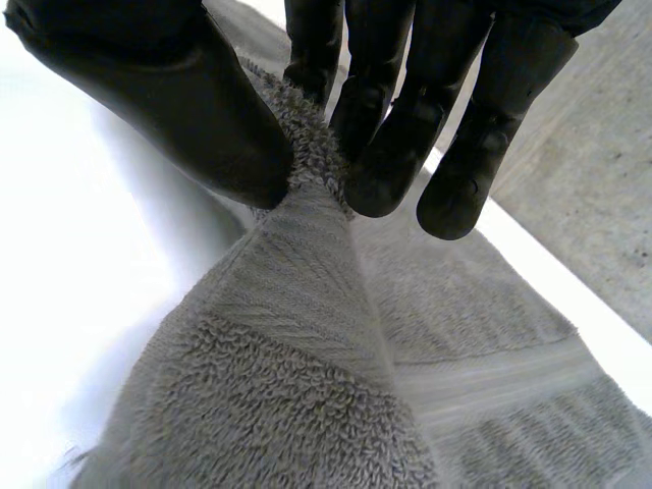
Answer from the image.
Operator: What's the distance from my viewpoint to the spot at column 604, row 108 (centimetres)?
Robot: 54cm
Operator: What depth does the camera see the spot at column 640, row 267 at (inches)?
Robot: 20in
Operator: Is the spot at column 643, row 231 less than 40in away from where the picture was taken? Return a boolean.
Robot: true
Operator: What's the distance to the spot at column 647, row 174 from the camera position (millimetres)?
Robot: 512mm
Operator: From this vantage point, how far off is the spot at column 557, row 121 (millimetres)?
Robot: 586mm
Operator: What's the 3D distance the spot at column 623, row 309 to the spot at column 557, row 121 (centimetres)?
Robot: 28cm
